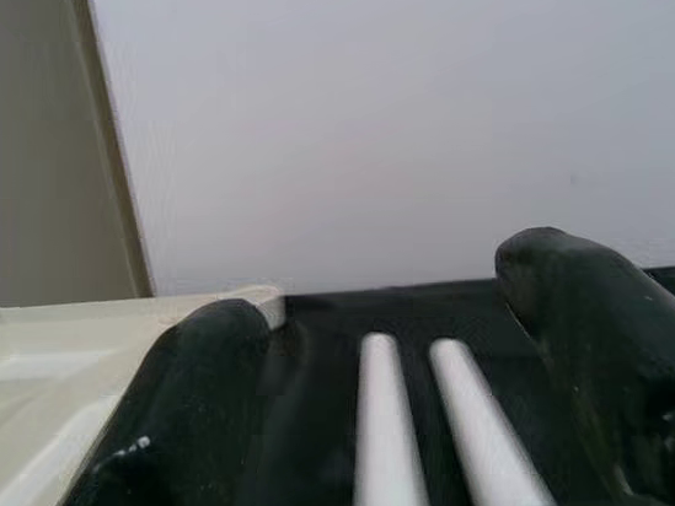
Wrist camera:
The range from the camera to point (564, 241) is 0.09 m.
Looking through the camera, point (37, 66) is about 0.82 m away.
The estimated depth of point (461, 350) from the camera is 0.37 m.
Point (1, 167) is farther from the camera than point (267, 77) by 0.24 m.
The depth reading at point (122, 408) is 0.06 m.
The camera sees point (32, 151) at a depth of 0.82 m.
